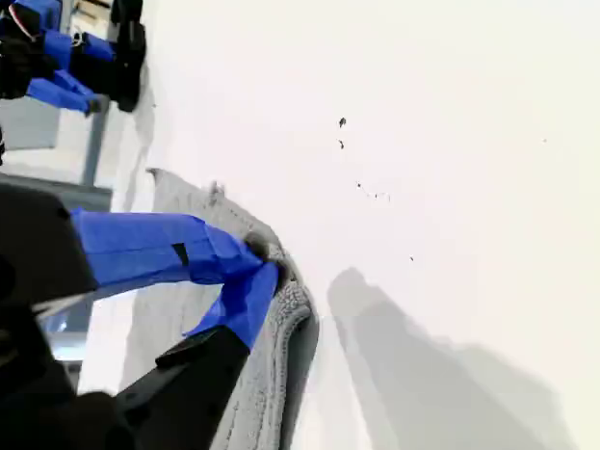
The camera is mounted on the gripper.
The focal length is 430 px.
The distance between the lens and the spot at pixel [355, 360] is 0.146 m.
From where the picture was taken, the spot at pixel [414, 253] is about 0.130 m away.
The range from the camera to the spot at pixel [144, 100] is 0.561 m.
The spot at pixel [404, 253] lies at a distance from the spot at pixel [355, 360] of about 0.041 m.
The spot at pixel [556, 104] sits 0.098 m from the camera.
The spot at pixel [556, 104] and the spot at pixel [256, 381] sit about 0.158 m from each other.
